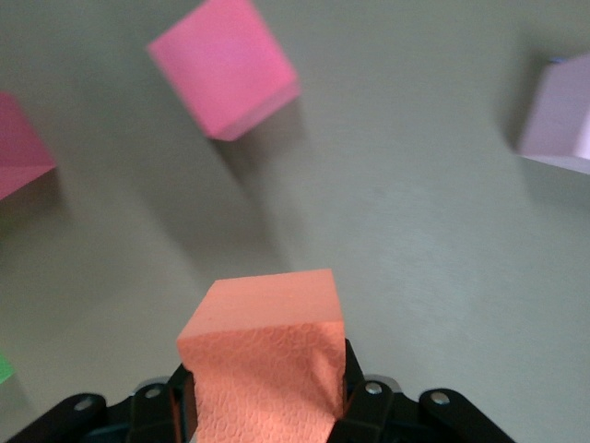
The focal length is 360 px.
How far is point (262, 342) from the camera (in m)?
0.122
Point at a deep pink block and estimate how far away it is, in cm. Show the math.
Position in the image: (219, 57)
Opposite edges: (181, 98), (271, 34)
Span in pixels = sqrt((271 - 181)^2 + (98 - 34)^2) = 110 px
Actual span: about 6.1 cm
Depth = focal length * actual span / span in pixels = 360 * 6.1 / 110 = 20.0 cm
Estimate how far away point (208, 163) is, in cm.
26.5
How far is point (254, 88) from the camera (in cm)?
19.8
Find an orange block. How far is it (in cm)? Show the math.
Position in the image: (261, 345)
Opposite edges: (188, 369), (344, 354)
Span in pixels = sqrt((344 - 188)^2 + (369 - 354)^2) = 157 px
Actual span: about 5.6 cm
Depth = focal length * actual span / span in pixels = 360 * 5.6 / 157 = 12.8 cm
